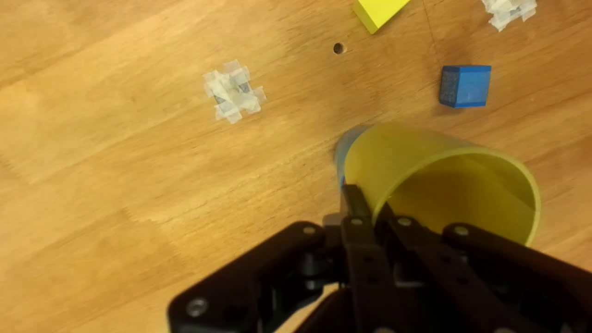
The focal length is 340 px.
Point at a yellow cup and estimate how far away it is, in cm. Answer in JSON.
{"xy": [447, 181], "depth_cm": 20.2}
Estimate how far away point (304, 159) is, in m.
0.326
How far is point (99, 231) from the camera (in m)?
0.330
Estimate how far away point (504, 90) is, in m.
0.322
